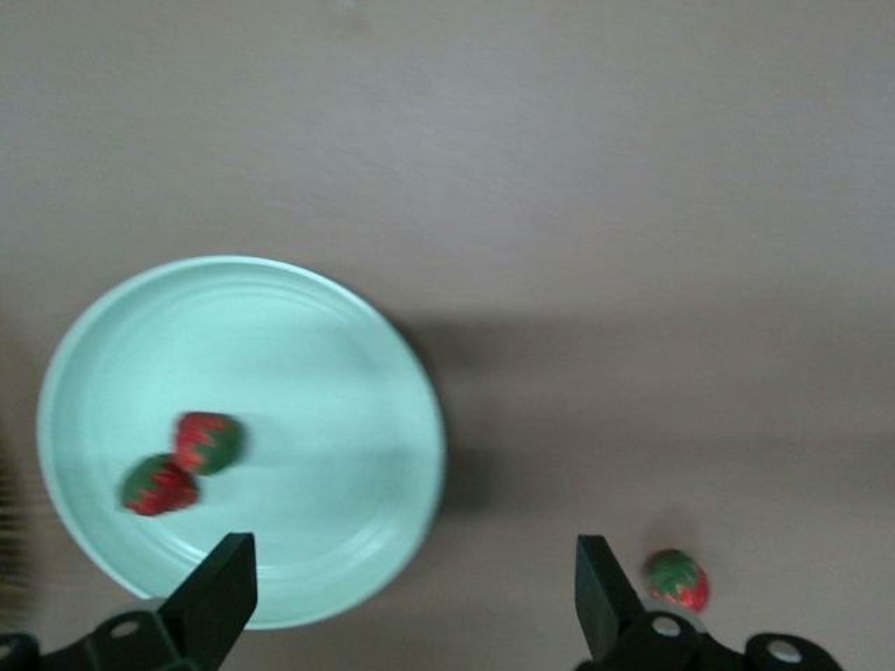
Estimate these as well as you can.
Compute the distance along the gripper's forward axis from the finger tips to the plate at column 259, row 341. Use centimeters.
12.2
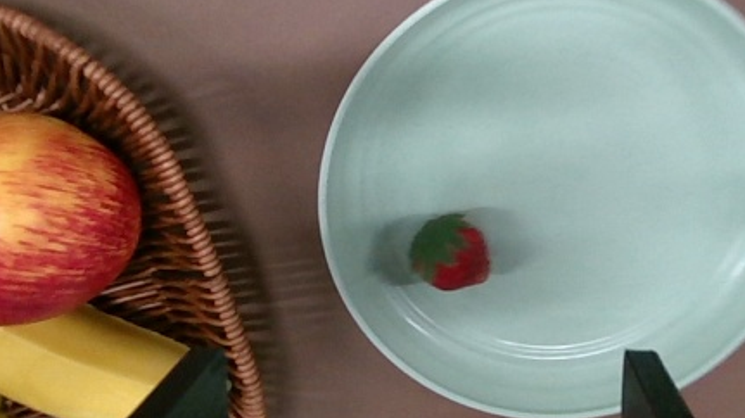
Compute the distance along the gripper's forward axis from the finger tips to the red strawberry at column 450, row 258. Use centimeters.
10.5
